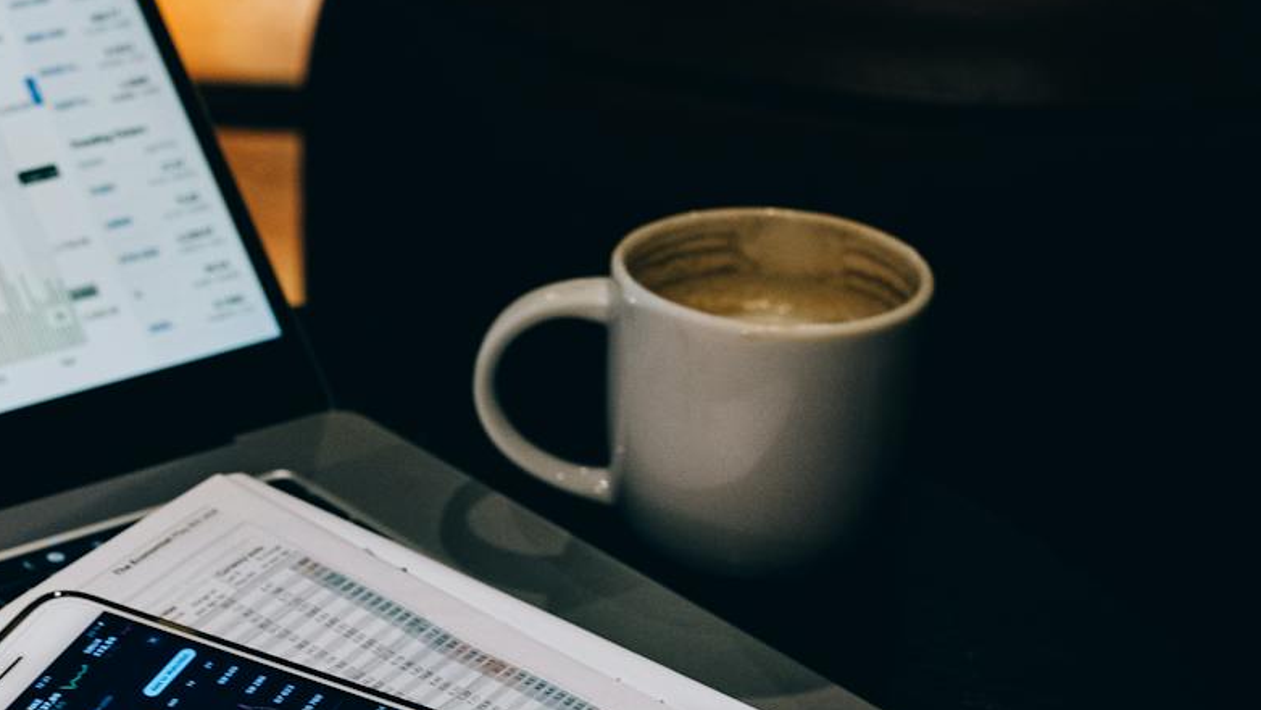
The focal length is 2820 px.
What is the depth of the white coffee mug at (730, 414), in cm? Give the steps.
Edges: (472, 388), (903, 388)
Physical span ≈ 13.7 cm
Span in the image = 903 − 472 = 431 px
Distance = focal length × physical span / span in the image = 2820 × 13.7 / 431 = 89.6 cm
